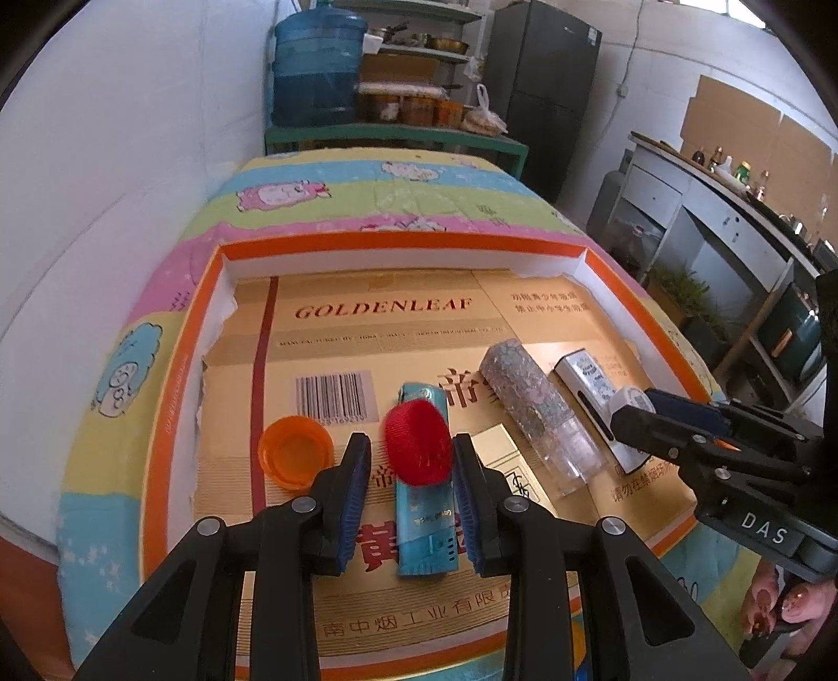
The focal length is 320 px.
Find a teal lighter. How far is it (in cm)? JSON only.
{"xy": [426, 503], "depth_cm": 11.1}
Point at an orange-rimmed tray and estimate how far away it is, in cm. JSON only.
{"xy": [398, 244], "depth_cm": 21.7}
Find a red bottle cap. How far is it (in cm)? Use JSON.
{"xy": [417, 443], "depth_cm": 11.5}
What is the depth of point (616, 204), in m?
1.16
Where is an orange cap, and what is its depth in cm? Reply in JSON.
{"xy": [296, 457], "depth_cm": 11.7}
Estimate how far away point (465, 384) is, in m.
0.16
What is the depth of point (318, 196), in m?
0.33
